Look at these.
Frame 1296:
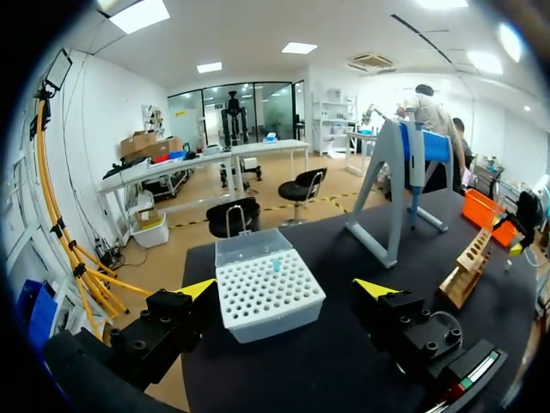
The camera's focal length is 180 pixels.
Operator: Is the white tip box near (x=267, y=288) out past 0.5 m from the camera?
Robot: No.
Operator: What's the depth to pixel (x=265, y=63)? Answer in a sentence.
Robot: The camera sees pixel (x=265, y=63) at a depth of 3.41 m.
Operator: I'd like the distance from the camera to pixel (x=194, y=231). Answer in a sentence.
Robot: From the viewpoint of this photo, pixel (x=194, y=231) is 1.77 m away.
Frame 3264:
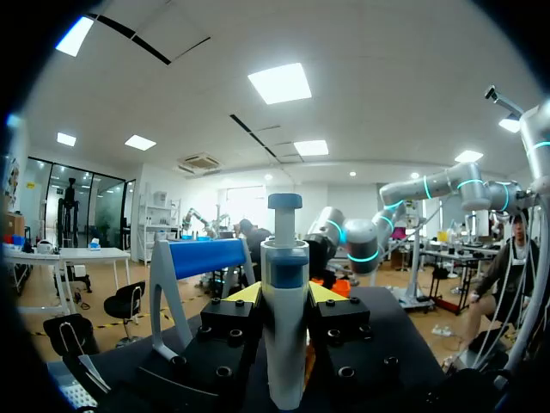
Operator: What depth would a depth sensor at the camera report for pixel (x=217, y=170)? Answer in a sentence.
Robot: The photo places pixel (x=217, y=170) at a depth of 4.75 m.
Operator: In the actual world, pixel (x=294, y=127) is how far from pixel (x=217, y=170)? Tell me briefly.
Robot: Straight-line distance, pixel (x=294, y=127) to pixel (x=217, y=170): 2.88 m.
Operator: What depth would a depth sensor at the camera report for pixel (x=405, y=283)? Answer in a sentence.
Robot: Relative to the camera, pixel (x=405, y=283) sits at a depth of 2.86 m.
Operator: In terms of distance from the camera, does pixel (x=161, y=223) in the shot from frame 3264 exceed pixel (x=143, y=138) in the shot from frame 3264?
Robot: Yes.
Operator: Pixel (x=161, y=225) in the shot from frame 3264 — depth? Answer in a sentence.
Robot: The depth of pixel (x=161, y=225) in the shot from frame 3264 is 3.93 m.
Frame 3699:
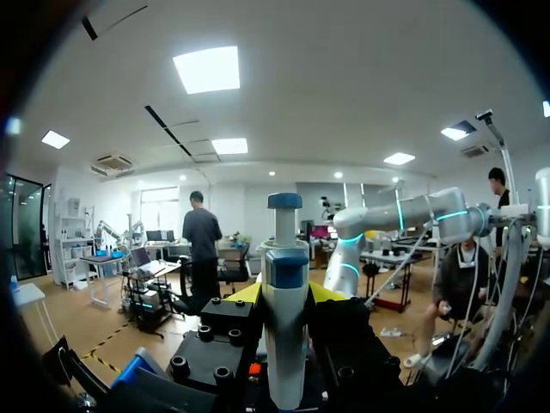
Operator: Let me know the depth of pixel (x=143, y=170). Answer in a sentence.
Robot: Judging by eye, pixel (x=143, y=170) is 3.29 m from the camera.
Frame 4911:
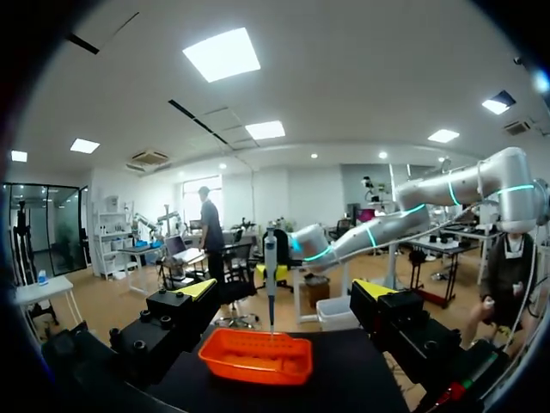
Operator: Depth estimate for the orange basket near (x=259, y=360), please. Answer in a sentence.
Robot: The orange basket near (x=259, y=360) is at a depth of 0.43 m.
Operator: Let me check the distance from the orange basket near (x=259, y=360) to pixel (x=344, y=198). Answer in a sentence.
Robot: Measured in 3D, the distance from the orange basket near (x=259, y=360) to pixel (x=344, y=198) is 5.12 m.
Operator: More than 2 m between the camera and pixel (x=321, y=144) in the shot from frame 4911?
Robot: Yes.
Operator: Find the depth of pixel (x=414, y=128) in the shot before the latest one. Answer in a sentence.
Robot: Pixel (x=414, y=128) in the shot before the latest one appears at a camera distance of 2.16 m.
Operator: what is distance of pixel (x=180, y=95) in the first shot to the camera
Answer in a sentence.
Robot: Looking through the camera, pixel (x=180, y=95) in the first shot is about 3.96 m away.
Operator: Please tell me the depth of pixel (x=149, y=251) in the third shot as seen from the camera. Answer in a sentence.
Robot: The camera is separated from pixel (x=149, y=251) in the third shot by 4.08 m.
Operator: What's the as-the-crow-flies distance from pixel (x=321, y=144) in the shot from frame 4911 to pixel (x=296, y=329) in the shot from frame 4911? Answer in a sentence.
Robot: The Euclidean distance from pixel (x=321, y=144) in the shot from frame 4911 to pixel (x=296, y=329) in the shot from frame 4911 measures 3.35 m.
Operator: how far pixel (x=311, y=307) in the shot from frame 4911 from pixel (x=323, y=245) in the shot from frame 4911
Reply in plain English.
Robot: Straight-line distance, pixel (x=311, y=307) in the shot from frame 4911 to pixel (x=323, y=245) in the shot from frame 4911: 1.84 m.
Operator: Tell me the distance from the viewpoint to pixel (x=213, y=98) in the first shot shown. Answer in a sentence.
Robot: Along the camera's viewing axis, pixel (x=213, y=98) in the first shot shown is 4.37 m out.
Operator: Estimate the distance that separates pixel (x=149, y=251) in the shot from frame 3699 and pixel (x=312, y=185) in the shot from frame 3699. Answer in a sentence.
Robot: The real-world distance between pixel (x=149, y=251) in the shot from frame 3699 and pixel (x=312, y=185) in the shot from frame 3699 is approximately 5.39 m.
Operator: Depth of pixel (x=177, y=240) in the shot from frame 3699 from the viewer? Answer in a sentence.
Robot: The estimated depth of pixel (x=177, y=240) in the shot from frame 3699 from the camera is 4.75 m.
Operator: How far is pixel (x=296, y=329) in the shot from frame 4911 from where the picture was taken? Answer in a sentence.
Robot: The scene depth at pixel (x=296, y=329) in the shot from frame 4911 is 1.62 m.
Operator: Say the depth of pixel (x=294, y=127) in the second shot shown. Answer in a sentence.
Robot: In camera coordinates, pixel (x=294, y=127) in the second shot shown has a depth of 2.69 m.
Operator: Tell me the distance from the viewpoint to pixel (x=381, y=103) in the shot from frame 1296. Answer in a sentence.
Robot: The distance between the lens and pixel (x=381, y=103) in the shot from frame 1296 is 4.36 m.
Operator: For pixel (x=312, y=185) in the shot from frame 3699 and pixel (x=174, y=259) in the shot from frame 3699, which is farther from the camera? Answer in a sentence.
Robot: Seen from the camera, of pixel (x=312, y=185) in the shot from frame 3699 and pixel (x=174, y=259) in the shot from frame 3699 the further one is pixel (x=312, y=185) in the shot from frame 3699.
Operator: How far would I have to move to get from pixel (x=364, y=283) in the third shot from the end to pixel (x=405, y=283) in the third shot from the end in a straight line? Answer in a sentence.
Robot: The vector from pixel (x=364, y=283) in the third shot from the end to pixel (x=405, y=283) in the third shot from the end has a length of 0.91 m.
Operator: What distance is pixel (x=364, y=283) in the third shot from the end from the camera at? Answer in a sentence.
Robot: The distance from the camera to pixel (x=364, y=283) in the third shot from the end comes out to 3.02 m.
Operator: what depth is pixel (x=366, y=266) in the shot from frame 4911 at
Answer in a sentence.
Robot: The distance between the lens and pixel (x=366, y=266) in the shot from frame 4911 is 3.40 m.
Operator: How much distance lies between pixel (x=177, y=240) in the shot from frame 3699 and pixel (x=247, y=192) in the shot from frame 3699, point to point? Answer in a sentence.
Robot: Pixel (x=247, y=192) in the shot from frame 3699 lies at a distance from pixel (x=177, y=240) in the shot from frame 3699 of about 2.59 m.
